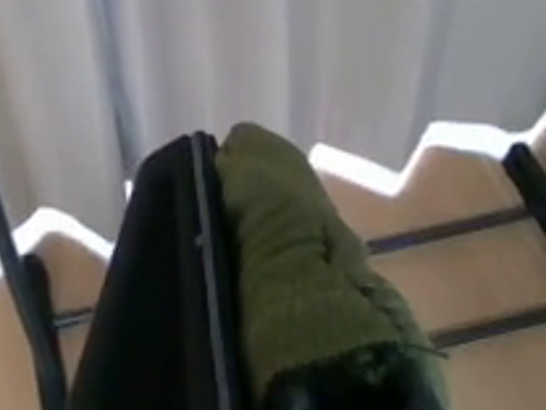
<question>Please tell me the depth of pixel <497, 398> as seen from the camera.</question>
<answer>About 111.6 cm from the camera.</answer>
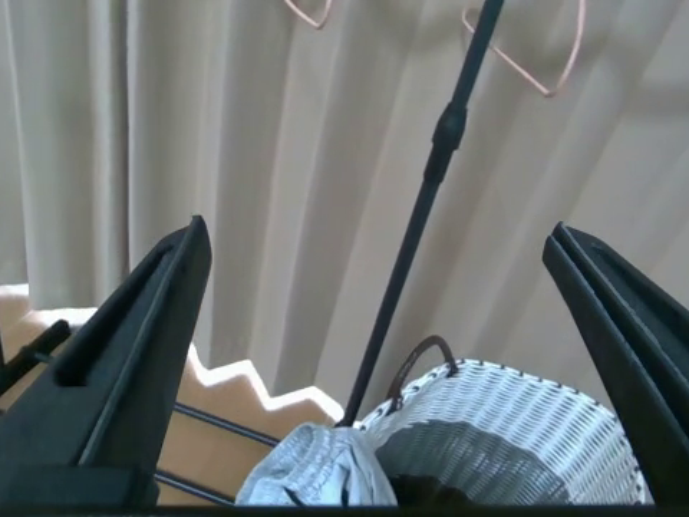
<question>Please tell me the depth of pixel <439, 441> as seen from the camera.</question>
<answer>About 84.0 cm from the camera.</answer>
